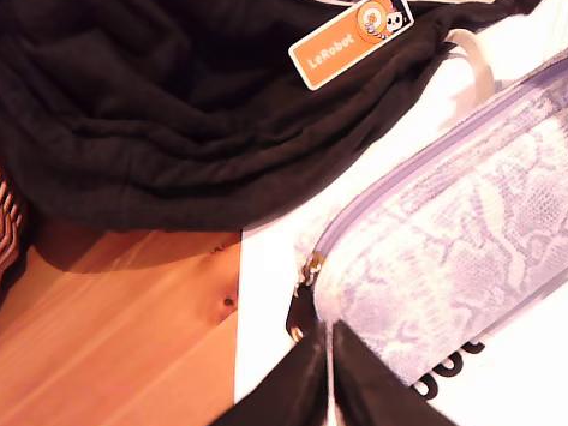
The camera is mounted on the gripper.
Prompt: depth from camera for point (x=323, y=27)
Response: The camera depth at point (x=323, y=27) is 40cm.

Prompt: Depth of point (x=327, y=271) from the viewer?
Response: In this image, the depth of point (x=327, y=271) is roughly 21cm.

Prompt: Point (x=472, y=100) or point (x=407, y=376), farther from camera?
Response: Comparing point (x=407, y=376) and point (x=472, y=100), the more distant object is point (x=472, y=100).

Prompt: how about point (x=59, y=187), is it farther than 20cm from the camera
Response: yes

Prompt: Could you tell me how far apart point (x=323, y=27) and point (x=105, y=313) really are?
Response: Point (x=105, y=313) lies at a distance from point (x=323, y=27) of about 25cm.

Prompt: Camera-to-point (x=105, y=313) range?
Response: Point (x=105, y=313) lies at roughly 33cm from the camera.

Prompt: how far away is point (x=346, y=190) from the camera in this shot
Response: In this image, the depth of point (x=346, y=190) is roughly 34cm.

